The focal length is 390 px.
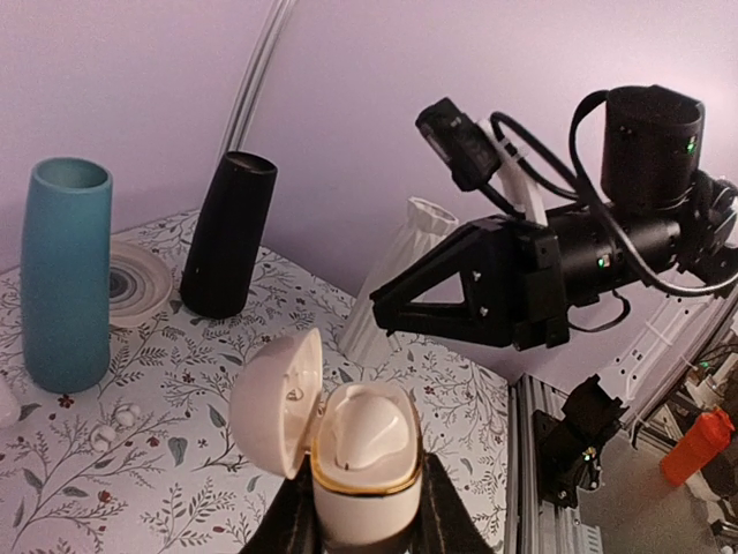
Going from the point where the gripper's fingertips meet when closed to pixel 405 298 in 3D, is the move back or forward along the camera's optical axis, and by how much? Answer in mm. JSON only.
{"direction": "forward", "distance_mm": 130}

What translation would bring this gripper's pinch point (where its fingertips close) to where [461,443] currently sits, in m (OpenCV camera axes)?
(0.129, 0.179, 0.391)

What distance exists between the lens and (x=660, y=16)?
1.444 ft

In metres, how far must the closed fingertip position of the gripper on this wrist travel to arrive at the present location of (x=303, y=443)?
0.028

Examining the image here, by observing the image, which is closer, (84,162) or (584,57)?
(84,162)

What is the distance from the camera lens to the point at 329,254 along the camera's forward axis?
76.8cm

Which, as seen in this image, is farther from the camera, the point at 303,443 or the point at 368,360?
the point at 368,360

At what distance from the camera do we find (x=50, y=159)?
24.2 cm

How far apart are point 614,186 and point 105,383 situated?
18.41 inches

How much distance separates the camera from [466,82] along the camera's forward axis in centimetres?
59.5

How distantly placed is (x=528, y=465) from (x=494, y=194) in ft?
1.478

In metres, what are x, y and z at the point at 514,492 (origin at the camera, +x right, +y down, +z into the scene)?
(0.195, 0.288, 0.434)

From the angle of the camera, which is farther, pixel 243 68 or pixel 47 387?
pixel 243 68

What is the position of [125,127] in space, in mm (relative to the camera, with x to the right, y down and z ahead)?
(-353, -212, 479)

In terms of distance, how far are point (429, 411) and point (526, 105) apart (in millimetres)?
505

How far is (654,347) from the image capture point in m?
0.406

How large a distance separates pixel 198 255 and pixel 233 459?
0.252 m

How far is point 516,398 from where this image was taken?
63.5 cm

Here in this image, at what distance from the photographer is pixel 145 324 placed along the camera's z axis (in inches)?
17.21

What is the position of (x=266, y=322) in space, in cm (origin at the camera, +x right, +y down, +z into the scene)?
(-14.1, 7.3, 54.9)

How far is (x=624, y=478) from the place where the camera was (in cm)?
52.3

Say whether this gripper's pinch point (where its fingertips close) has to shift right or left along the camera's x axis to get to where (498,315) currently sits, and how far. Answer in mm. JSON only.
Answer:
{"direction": "right", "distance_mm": 73}

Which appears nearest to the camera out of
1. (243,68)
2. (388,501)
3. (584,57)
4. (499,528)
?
(388,501)

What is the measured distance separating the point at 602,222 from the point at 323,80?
61.3 cm

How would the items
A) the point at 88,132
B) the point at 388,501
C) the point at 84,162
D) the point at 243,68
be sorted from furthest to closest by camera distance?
the point at 243,68 → the point at 88,132 → the point at 84,162 → the point at 388,501

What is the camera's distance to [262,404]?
0.218 ft

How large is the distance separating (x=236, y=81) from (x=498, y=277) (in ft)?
2.202
